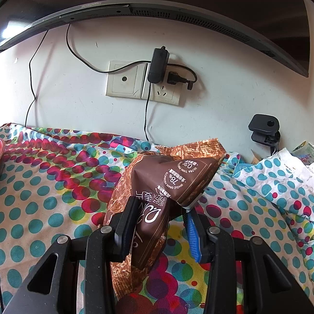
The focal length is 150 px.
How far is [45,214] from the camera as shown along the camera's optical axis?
0.15 metres

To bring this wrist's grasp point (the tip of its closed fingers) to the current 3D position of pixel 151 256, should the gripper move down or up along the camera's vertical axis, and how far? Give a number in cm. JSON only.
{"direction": "down", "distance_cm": 2.0}

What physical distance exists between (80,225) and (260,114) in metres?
0.43

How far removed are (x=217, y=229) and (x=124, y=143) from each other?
30.9cm

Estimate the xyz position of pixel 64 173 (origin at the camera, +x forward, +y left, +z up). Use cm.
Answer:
(23.2, 16.7, -2.8)

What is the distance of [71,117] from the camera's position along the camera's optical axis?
339mm

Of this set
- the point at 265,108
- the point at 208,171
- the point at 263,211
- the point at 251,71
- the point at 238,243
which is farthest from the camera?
the point at 265,108

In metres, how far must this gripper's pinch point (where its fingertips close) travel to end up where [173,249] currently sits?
0.07

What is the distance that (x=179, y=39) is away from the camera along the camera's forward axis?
247mm

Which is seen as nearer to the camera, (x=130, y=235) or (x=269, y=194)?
(x=130, y=235)

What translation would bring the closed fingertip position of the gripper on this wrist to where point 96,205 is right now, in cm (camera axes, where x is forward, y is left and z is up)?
(6.4, 8.9, -2.6)

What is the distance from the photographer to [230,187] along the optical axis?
0.902 ft

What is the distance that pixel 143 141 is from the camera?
357 millimetres

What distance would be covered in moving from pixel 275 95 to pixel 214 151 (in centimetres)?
37.8

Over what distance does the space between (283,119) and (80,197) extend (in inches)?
20.92

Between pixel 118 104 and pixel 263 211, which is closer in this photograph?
pixel 263 211

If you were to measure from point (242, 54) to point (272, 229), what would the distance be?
0.38m

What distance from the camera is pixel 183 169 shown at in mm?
91

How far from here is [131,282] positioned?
2.71 inches

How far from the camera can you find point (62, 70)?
276mm

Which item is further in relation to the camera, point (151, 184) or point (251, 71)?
point (251, 71)

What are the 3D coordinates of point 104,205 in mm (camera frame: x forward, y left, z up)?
(196, 76, -68)

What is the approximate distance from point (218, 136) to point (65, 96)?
0.41 m

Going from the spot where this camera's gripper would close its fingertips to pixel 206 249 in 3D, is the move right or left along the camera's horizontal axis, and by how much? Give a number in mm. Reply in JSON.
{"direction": "right", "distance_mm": 21}

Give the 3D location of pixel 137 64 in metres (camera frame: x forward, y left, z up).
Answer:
(0.275, 0.043, 0.202)

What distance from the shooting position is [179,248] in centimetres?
15.4

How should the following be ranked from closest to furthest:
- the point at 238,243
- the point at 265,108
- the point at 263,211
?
the point at 238,243, the point at 263,211, the point at 265,108
